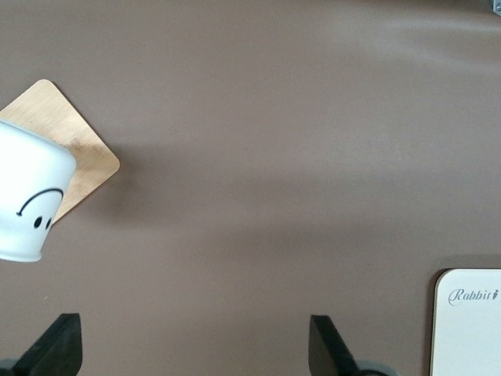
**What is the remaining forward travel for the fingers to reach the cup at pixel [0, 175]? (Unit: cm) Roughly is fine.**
10 centimeters

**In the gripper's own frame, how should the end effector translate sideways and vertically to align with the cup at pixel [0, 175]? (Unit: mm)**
138 millimeters left, then 63 millimeters up

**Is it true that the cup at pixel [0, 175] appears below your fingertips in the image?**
no

